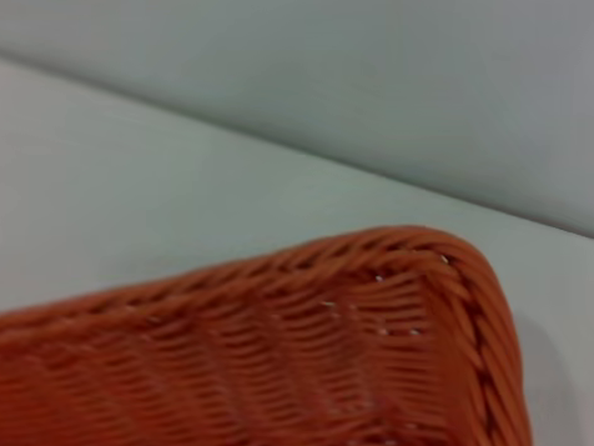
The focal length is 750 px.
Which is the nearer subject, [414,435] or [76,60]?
[414,435]

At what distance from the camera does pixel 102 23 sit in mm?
459

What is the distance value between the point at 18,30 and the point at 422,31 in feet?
0.93

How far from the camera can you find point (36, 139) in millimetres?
486

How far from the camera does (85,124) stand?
490mm

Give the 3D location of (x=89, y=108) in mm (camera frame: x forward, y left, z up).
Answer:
(500, 136, 75)

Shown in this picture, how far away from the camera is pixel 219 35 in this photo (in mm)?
424

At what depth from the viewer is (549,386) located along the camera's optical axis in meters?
0.35

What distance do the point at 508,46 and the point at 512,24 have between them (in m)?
0.01

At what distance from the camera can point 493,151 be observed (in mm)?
407

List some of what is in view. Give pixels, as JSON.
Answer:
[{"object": "basket", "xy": [406, 341]}]

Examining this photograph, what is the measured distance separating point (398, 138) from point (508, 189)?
6.8 cm

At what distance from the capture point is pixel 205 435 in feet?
1.09

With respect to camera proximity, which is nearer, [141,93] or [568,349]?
[568,349]

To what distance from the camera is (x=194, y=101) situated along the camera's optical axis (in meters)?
0.49

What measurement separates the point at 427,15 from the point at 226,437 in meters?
0.21

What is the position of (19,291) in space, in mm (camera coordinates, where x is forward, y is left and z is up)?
(419, 151, -37)
